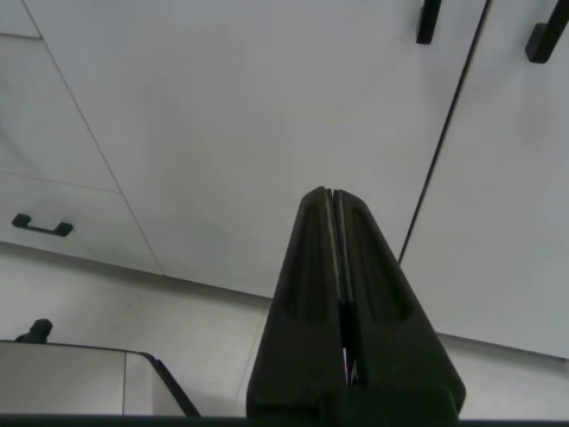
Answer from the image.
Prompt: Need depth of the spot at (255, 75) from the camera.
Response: about 365mm

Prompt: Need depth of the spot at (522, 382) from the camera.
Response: about 675mm

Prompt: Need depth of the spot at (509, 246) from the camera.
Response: about 466mm

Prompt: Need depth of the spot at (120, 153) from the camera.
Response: about 488mm

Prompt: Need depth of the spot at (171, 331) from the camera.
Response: about 736mm

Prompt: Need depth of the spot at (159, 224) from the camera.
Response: about 590mm

